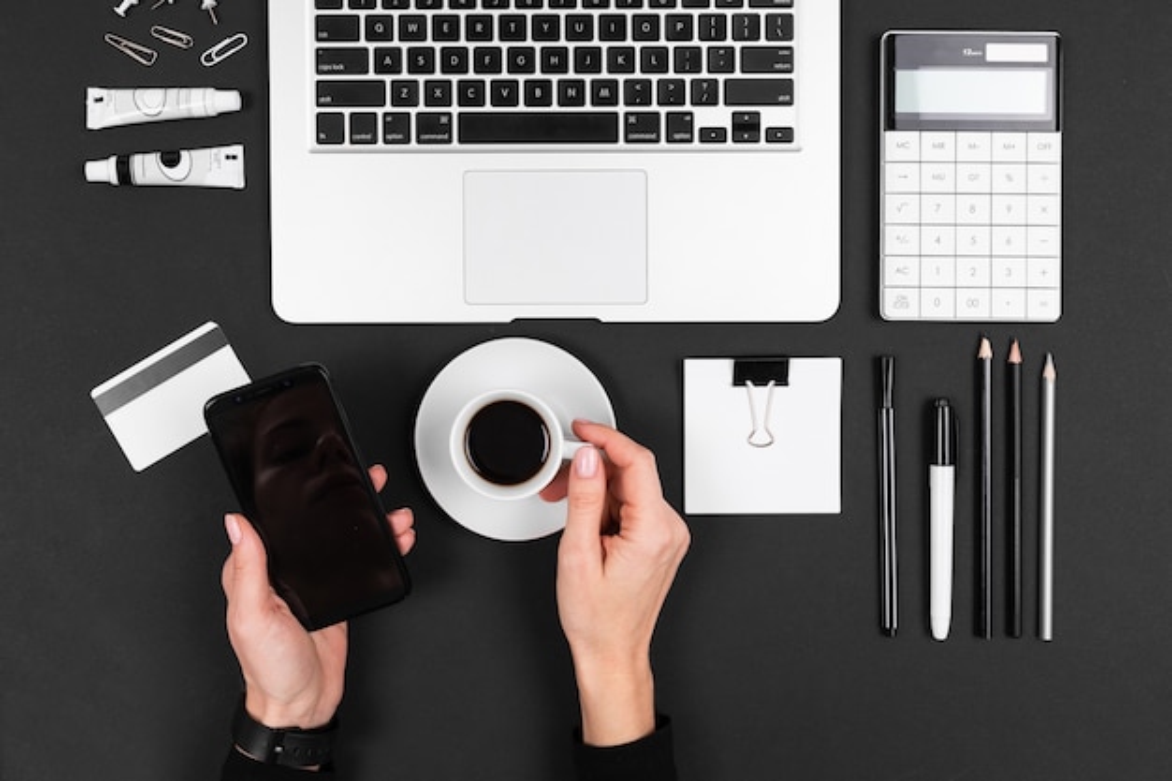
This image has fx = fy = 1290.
Now find how far the black pencil near [987, 493] is from the white marker pen near [942, 519]. In cm, please. Answer: 3.1 cm.
the depth at the black pencil near [987, 493] in cm? Answer: 74.8 cm.
I'd like the distance from the camera to the white marker pen near [942, 519]. In cm, please. Answer: 74.5 cm.
What depth does the camera see the white calculator at in cm? Answer: 74.4 cm.
If you measured straight from the white calculator near [970, 176] to the white saucer near [483, 379] with a ruler, what would you get in cm? Answer: 30.3 cm.
